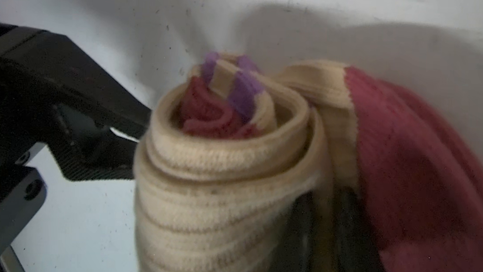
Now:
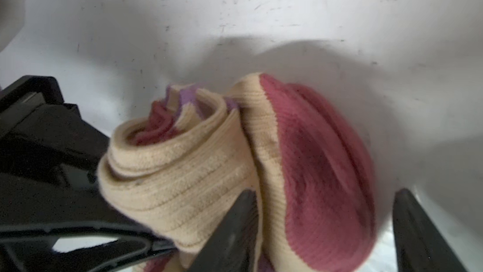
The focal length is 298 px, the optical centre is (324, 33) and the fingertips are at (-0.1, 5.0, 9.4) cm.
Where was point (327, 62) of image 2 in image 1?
[475, 65]
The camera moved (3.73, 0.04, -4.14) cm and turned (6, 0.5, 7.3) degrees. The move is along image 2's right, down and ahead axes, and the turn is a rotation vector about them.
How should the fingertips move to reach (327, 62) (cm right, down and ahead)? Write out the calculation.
Match in image 1: (475, 65)
Lens distortion: small
Corrected for the turn = (475, 65) rotated by (-6, -0.5, -7.3) degrees = (479, 77)
Parallax in x = 479 - 327 = 152 px
Pixels from centre = 479 - 324 = 155 px
Depth = (focal length · move right - pixels from centre · move ahead) / parallax = (298 · 3.73 - 155 · (-4.14)) / 152 = (1111.54 - (-641.7)) / 152 = 1753.24 / 152 = 11.5 cm
Right of the camera = (x - centre x) · depth / focal length = (327 - 324) · 11.5 / 298 = 0.1 cm
Down from the camera = (y - centre y) · depth / focal length = (62 - 33) · 11.5 / 298 = 1.1 cm
Offset = (right, down, depth) - fingertips = (0.1, 1.1, 11.5) - (-0.1, 5.0, 9.4) = (0.2, -3.9, 2.1) cm
If I closed now, would that point be between the fingertips? no
